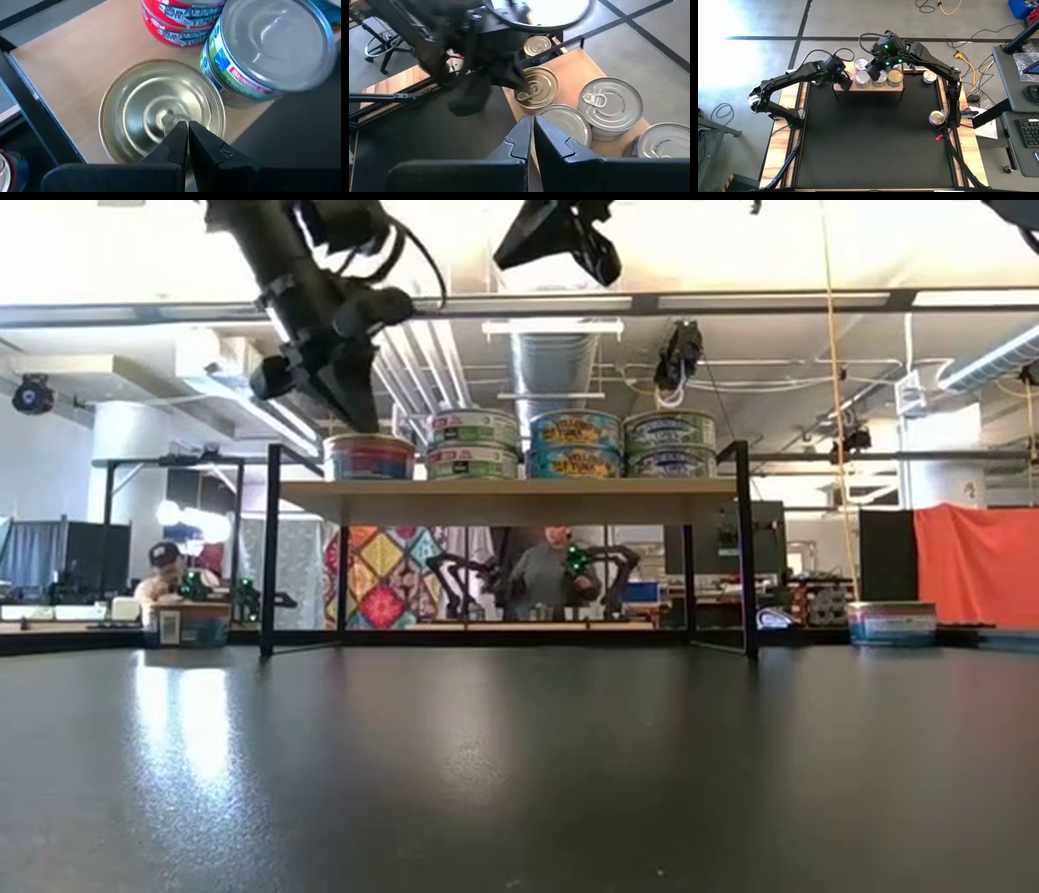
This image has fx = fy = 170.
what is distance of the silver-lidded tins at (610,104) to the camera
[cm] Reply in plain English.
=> The camera's distance to the silver-lidded tins at (610,104) comes out to 25.2cm.
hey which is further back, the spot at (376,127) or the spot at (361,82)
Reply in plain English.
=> Between the spot at (376,127) and the spot at (361,82), the greater distance from the camera belongs to the spot at (361,82).
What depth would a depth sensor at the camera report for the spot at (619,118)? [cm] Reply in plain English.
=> Along the camera's viewing axis, the spot at (619,118) is 23.8cm out.
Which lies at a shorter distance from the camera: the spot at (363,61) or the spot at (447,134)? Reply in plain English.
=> The nearer to the camera, of the spot at (363,61) and the spot at (447,134), is the spot at (447,134).
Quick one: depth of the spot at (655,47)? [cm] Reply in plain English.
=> The distance from the camera to the spot at (655,47) is 157.5cm.
